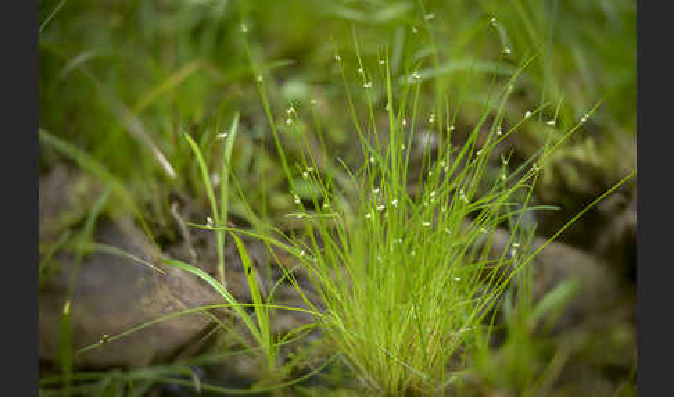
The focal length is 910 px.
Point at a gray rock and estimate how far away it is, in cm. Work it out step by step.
Pixel: (122, 303)
Edge pixels: (39, 308), (221, 299)
Size in pixels = √((221 − 39)² + (308 − 299)²) = 182 px
Physical size ≈ 7.0 cm
Depth = focal length × physical size ÷ size in pixels = 910 × 7.0 ÷ 182 = 35.0 cm
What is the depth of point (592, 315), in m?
0.384
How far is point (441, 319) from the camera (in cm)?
32.7
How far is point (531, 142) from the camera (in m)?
0.414
